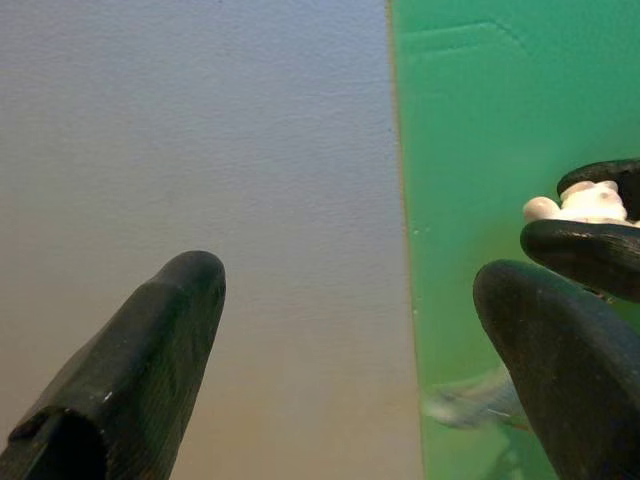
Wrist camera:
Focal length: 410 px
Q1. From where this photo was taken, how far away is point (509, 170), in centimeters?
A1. 23 centimeters

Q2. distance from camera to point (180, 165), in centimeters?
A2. 26 centimeters

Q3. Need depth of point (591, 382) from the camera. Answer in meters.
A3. 0.06 meters

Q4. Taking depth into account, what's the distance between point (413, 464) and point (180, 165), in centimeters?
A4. 34 centimeters

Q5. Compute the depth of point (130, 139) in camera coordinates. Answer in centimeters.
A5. 26 centimeters

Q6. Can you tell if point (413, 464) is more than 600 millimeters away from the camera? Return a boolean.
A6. False

